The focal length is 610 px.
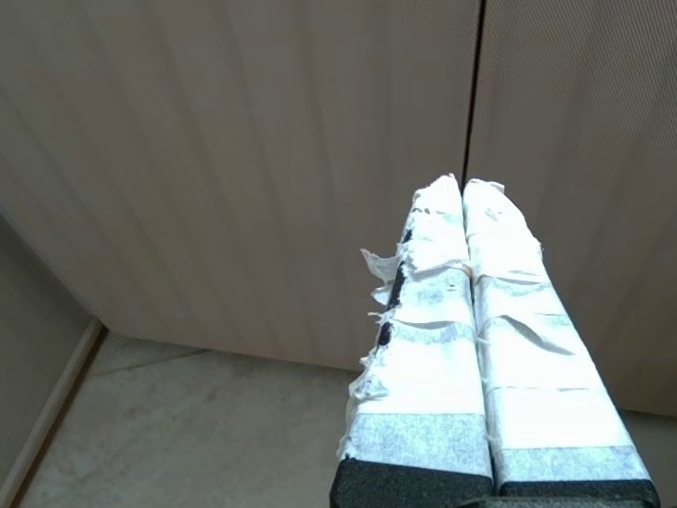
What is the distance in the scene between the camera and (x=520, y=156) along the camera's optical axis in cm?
38.4

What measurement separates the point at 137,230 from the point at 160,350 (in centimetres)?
30.3

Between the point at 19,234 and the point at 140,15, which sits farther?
the point at 19,234

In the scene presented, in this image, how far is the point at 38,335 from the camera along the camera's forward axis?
29.13 inches

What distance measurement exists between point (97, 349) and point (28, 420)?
0.12 m

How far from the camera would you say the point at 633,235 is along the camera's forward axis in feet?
1.39

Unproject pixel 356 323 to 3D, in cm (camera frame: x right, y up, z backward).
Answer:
(2.0, -7.1, -63.1)

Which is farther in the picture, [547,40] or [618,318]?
[618,318]

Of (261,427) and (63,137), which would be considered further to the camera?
(261,427)

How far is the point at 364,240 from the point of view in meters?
0.51

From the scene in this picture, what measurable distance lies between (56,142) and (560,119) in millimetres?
374

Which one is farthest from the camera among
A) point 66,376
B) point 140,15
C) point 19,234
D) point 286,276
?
point 66,376

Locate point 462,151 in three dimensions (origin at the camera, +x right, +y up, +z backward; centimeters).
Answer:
(8.2, 6.8, -39.4)

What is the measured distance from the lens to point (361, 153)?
419 millimetres

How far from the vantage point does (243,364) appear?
81.0 centimetres

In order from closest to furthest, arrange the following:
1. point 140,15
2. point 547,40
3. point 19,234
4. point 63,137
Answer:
point 547,40
point 140,15
point 63,137
point 19,234

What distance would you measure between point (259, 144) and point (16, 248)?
1.284 feet

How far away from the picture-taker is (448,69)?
13.42 inches

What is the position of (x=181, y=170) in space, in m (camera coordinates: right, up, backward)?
(-0.119, 0.065, -0.480)

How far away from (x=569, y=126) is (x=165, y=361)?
2.069 feet

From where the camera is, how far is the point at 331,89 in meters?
0.38

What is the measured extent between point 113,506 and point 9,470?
0.12m

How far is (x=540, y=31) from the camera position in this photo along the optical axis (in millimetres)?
306
